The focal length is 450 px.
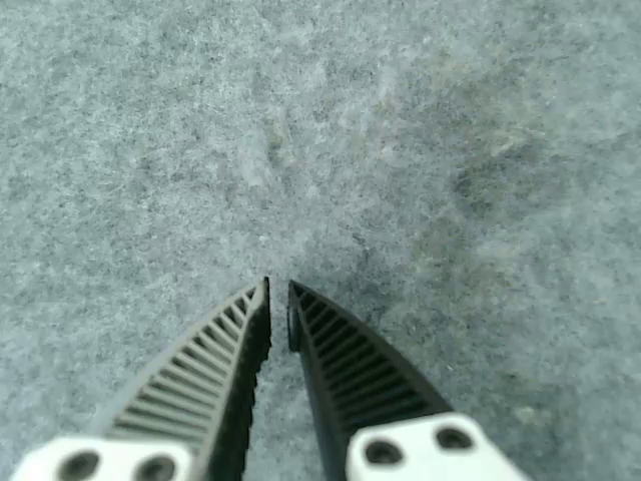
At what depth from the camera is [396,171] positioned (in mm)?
152

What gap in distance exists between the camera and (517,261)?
0.146 m

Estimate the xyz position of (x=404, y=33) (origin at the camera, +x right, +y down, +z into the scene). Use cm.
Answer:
(3.1, -7.6, 16.4)

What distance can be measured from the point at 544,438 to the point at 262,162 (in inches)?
4.81

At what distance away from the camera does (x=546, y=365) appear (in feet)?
0.455

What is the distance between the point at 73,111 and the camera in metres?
0.157

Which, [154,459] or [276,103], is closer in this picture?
[154,459]

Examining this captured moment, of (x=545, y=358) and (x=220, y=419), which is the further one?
(x=545, y=358)

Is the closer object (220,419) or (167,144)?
(220,419)

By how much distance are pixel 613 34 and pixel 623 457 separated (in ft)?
0.473

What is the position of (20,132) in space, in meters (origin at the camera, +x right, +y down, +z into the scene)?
(-0.102, -0.038, 0.156)

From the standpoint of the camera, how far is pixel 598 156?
15.4cm

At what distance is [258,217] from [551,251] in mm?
96

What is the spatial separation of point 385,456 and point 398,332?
69 mm

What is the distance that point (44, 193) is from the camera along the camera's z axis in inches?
5.94

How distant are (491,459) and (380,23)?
0.484ft

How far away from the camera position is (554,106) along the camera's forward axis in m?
0.158

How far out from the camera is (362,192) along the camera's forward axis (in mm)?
151

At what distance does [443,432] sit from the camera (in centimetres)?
7.5

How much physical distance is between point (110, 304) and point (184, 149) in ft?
0.183

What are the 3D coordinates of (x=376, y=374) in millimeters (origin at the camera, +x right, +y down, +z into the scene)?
(12, 27, 95)
